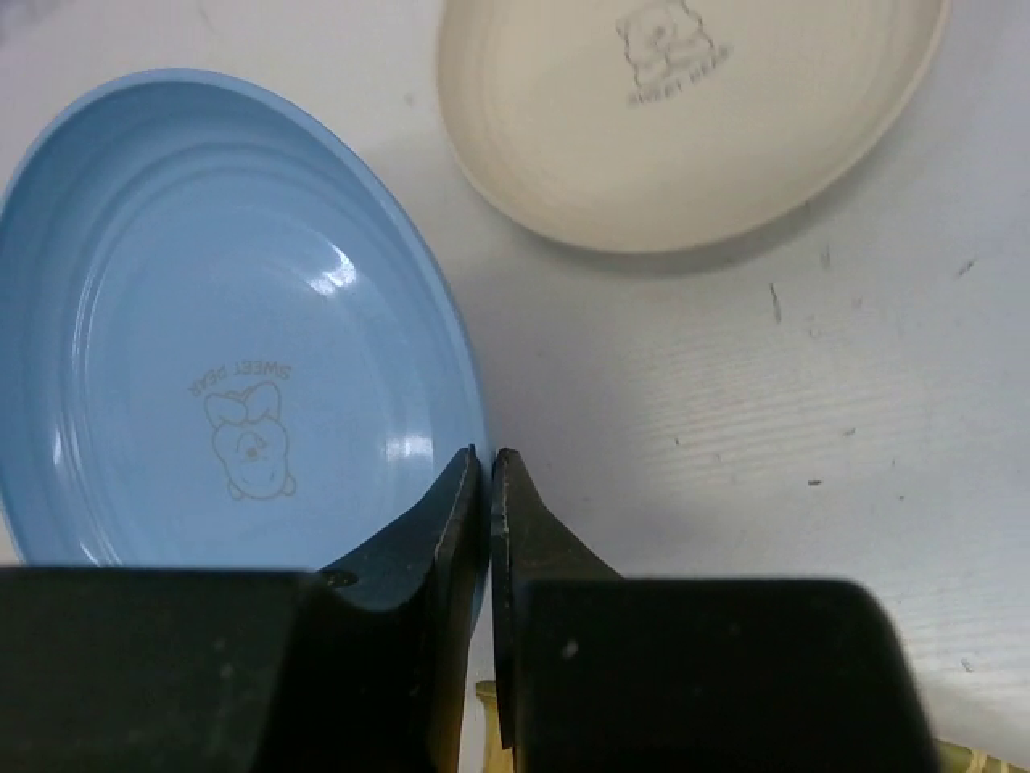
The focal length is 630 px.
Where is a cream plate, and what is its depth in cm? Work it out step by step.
Position in the image: (620, 124)
Endpoints: (446, 126), (889, 126)
Apparent size = 889 - 446 = 443 px
Actual size ≈ 17.4 cm
Distance from the camera = focal length * actual size / apparent size = 630 * 17.4 / 443 = 24.7 cm
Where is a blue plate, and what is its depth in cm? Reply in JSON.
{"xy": [237, 374], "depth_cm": 19.2}
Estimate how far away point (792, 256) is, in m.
0.241
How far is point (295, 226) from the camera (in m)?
0.175
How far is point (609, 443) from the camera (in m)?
0.257
